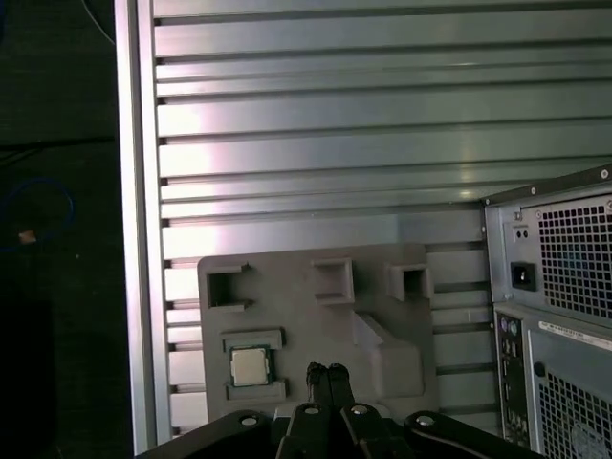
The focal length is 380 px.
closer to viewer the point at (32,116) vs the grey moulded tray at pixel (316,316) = the grey moulded tray at pixel (316,316)
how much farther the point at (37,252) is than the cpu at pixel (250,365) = 86.4cm
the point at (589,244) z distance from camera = 25.3cm
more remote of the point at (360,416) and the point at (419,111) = the point at (419,111)
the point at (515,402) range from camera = 33.0cm
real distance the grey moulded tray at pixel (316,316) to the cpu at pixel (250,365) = 7.5cm
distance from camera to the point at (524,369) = 31.1cm
